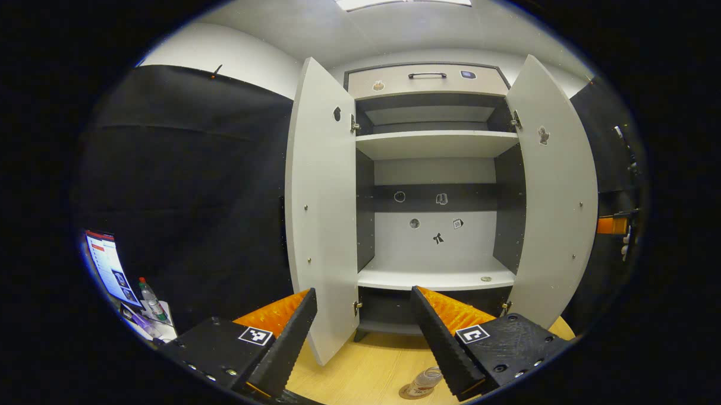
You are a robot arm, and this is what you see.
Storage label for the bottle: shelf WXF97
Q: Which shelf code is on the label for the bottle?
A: Shelf WXF97
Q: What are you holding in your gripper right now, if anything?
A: I'm not holding anything; there is nothing between my fingers.
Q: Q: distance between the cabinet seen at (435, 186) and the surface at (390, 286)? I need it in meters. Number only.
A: 0.410
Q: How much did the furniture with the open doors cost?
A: I can't tell its price from the photo.
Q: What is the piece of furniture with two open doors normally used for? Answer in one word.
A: Storage
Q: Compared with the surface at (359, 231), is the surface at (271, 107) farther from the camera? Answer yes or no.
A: yes
